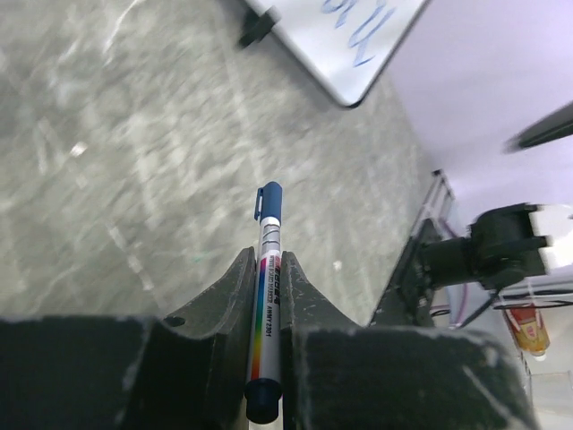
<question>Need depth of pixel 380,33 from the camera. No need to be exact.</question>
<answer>38 centimeters.</answer>
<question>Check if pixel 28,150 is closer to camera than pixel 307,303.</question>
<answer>No.</answer>
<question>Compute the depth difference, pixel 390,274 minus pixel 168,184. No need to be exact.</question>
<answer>20 centimeters.</answer>
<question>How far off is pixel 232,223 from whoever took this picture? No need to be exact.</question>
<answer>26 centimeters.</answer>
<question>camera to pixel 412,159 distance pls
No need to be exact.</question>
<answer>62 centimeters.</answer>
